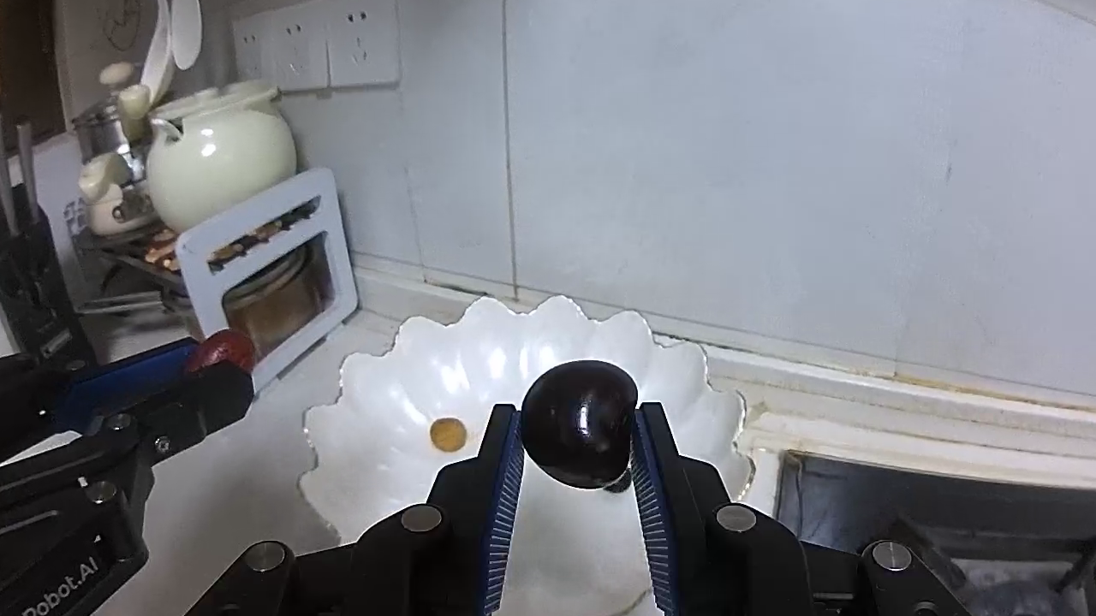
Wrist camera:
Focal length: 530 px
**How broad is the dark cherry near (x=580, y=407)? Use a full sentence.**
The true width of the dark cherry near (x=580, y=407) is 1.0 in.

